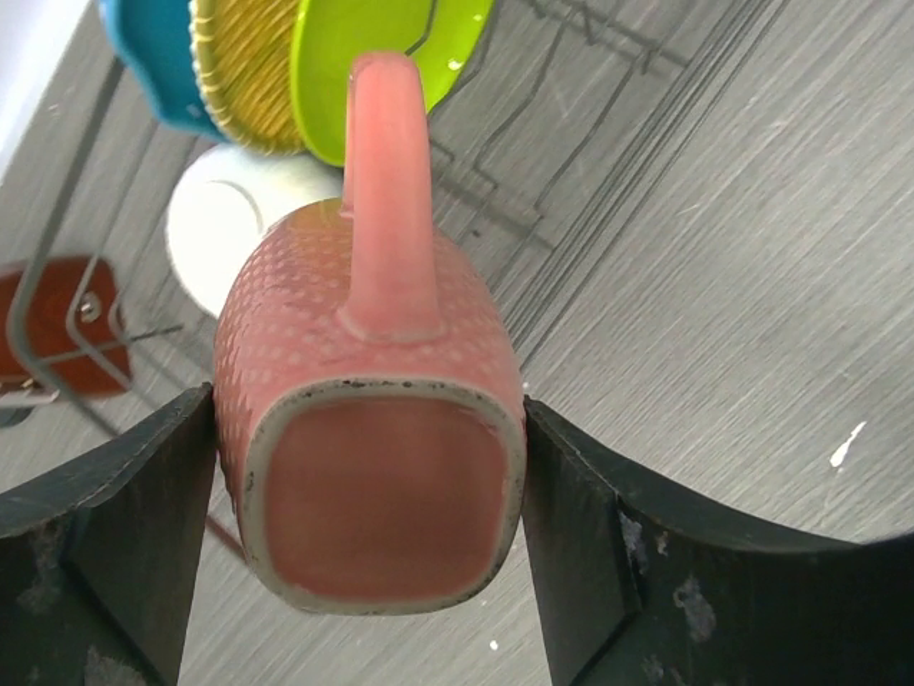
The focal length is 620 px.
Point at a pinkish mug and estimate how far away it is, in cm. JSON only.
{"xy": [373, 443], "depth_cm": 10.5}
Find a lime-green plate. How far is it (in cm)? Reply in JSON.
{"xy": [347, 27], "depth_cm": 26.2}
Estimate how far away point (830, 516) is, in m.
0.323
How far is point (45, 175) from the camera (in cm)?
48.4
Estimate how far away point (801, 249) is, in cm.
31.3
